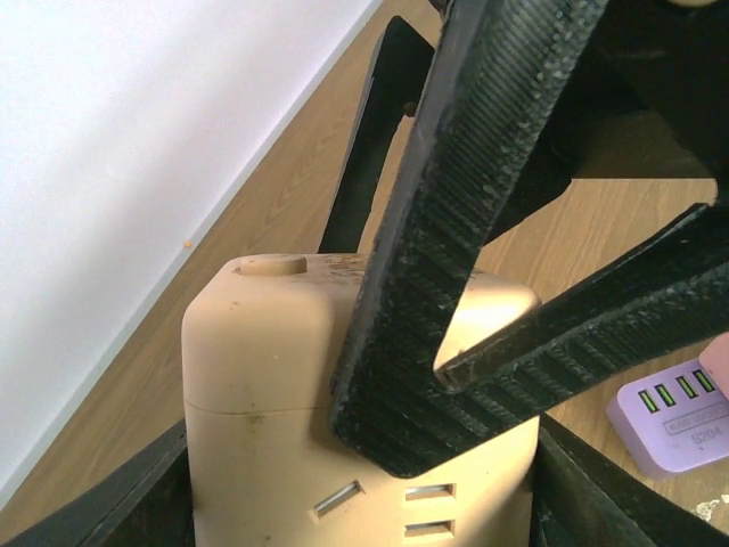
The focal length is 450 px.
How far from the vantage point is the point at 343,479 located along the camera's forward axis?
6.7 centimetres

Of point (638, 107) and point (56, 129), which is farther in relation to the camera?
point (56, 129)

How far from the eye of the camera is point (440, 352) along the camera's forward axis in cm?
6.4

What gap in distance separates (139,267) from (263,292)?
0.421 metres

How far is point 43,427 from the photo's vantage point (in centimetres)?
39.3

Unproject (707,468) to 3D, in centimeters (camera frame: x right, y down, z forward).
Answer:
(19.3, 10.6, 24.7)

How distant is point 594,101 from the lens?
0.337ft

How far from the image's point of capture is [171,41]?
1.281 feet

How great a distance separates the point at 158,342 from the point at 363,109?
1.169 feet

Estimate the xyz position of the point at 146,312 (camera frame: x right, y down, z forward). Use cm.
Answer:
(-21.2, 3.4, 43.5)

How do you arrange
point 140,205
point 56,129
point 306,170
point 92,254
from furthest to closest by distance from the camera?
point 306,170 → point 140,205 → point 92,254 → point 56,129

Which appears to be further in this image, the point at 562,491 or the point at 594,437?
the point at 594,437

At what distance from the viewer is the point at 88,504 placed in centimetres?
6.0

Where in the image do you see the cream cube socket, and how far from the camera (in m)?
(263,365), 0.063 m

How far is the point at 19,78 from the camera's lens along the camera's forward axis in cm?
30.6

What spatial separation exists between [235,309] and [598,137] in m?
0.093

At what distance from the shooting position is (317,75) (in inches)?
21.96

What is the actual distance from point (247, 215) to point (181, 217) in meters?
0.069
